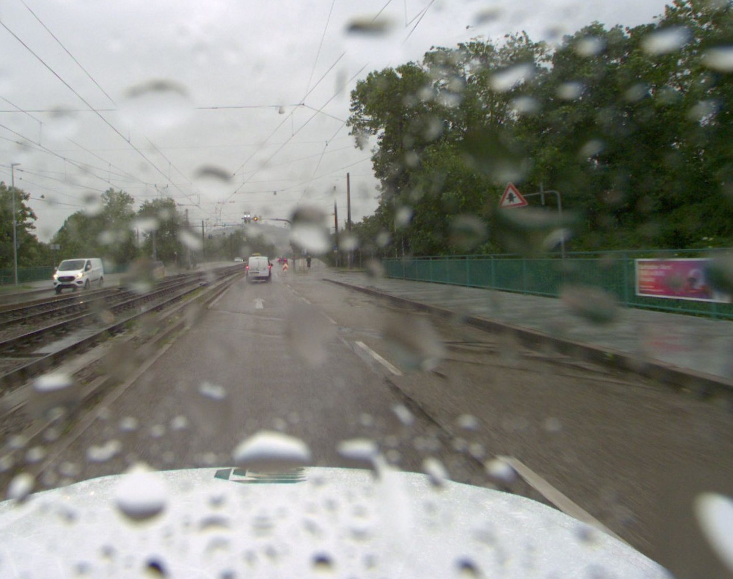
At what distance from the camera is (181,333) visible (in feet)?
36.1

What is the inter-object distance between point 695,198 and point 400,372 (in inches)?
1489

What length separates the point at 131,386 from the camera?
636 cm

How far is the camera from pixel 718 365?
7.55m

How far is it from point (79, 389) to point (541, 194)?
36172mm

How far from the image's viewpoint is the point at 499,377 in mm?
7512

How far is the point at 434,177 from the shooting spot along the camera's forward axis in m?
29.0

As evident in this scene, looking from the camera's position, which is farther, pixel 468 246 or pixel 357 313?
pixel 468 246

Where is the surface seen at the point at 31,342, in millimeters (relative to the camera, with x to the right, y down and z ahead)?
(-6749, 1092, 10061)

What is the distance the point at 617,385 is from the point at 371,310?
9.71 m

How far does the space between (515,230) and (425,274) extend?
485 centimetres

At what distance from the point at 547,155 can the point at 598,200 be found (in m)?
4.31

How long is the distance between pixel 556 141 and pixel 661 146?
232 inches

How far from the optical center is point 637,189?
37.5 meters

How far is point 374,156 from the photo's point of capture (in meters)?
46.9

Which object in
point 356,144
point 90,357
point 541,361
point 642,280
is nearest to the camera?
point 90,357

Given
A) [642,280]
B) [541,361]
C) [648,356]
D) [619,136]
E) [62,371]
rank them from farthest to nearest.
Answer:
[619,136] > [642,280] > [541,361] > [648,356] > [62,371]

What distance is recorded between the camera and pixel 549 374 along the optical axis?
774 cm

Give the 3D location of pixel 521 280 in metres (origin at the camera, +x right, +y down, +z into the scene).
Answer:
(4.73, -0.31, 19.19)

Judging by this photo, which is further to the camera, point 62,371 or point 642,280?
point 642,280

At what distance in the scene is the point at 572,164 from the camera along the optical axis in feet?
130

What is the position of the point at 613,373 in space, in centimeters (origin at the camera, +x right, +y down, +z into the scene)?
(301, 104, 794)

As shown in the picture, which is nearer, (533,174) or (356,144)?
(533,174)
